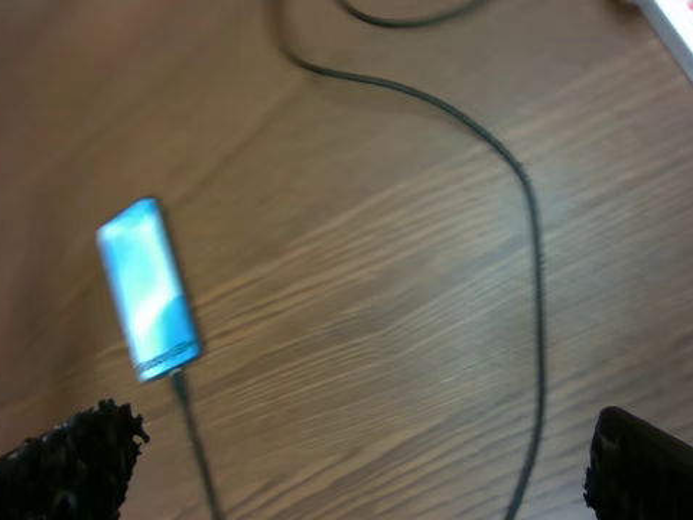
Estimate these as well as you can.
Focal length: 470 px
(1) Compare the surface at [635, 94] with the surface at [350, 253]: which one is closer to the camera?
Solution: surface at [635, 94]
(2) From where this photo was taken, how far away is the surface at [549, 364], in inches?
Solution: 11.5
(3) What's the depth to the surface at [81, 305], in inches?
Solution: 19.2
